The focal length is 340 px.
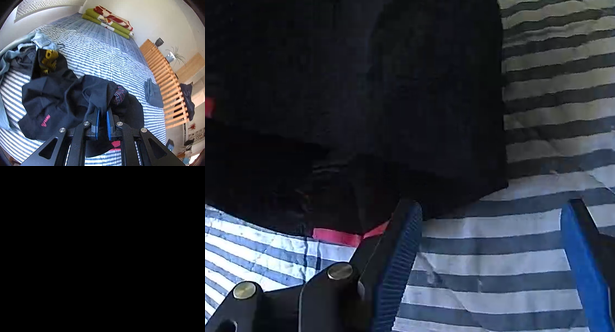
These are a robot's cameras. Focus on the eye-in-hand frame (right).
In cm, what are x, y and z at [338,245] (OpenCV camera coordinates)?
(-5.0, 5.5, 22.8)

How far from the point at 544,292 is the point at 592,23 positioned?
0.161 meters

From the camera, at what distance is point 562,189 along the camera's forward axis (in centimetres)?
15.8

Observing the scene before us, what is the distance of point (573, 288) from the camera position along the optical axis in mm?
140

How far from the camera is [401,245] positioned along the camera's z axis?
0.102 metres

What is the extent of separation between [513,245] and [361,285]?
0.103 m

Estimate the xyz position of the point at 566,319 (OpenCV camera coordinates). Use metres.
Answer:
(0.069, 0.075, 0.136)

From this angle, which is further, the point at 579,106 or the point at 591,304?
the point at 579,106

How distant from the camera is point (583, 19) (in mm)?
181

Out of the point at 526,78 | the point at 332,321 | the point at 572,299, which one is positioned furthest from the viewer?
the point at 526,78

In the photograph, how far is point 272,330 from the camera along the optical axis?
7.7 centimetres

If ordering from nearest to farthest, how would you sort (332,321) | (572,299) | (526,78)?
(332,321)
(572,299)
(526,78)

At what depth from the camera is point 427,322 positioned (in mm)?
177

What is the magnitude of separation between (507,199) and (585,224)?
81mm

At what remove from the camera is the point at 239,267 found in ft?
1.009

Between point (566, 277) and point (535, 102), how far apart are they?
9.9 cm

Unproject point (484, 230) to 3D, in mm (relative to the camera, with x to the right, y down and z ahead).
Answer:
(38, 35, 175)

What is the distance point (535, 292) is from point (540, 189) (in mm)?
53

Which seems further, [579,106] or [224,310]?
[579,106]

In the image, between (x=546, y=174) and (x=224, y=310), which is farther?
(x=546, y=174)

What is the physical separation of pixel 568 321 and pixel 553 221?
51 millimetres

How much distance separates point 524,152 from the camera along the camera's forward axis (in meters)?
0.176

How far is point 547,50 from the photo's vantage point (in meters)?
0.188
